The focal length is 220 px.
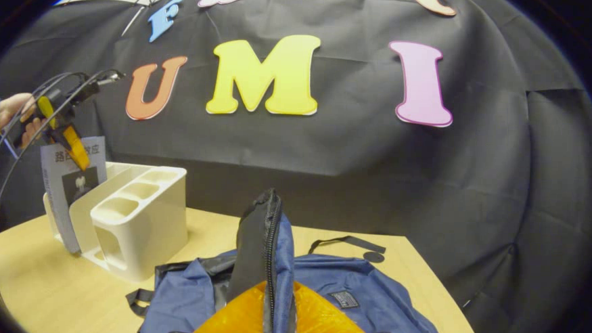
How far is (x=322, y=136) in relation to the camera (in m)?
0.63

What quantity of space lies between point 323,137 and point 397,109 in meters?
0.24

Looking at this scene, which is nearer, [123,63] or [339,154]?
[339,154]

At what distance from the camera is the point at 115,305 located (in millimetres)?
205

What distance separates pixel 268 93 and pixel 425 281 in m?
0.71

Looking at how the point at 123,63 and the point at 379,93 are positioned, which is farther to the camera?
the point at 123,63

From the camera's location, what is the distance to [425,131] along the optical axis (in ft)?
1.85

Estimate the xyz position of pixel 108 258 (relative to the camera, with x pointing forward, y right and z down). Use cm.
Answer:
(28.1, -36.9, 18.5)

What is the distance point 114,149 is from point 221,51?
0.69 metres

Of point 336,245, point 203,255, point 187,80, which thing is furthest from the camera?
point 187,80

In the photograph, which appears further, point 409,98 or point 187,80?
point 187,80

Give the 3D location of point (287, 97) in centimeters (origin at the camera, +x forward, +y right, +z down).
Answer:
(64.1, -2.0, -23.8)

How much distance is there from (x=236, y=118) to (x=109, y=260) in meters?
0.57

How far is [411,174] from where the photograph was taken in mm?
587

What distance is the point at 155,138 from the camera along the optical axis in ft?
2.41

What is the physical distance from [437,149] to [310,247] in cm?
48.2

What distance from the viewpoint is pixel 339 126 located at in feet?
2.02

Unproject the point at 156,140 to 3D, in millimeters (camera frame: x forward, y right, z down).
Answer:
(733, -525, -138)

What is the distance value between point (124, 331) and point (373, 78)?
0.86 m

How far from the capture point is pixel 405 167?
0.59 meters

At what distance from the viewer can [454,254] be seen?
565 millimetres

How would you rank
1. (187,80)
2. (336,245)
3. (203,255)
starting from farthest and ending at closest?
1. (187,80)
2. (336,245)
3. (203,255)

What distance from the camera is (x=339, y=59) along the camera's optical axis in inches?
23.88
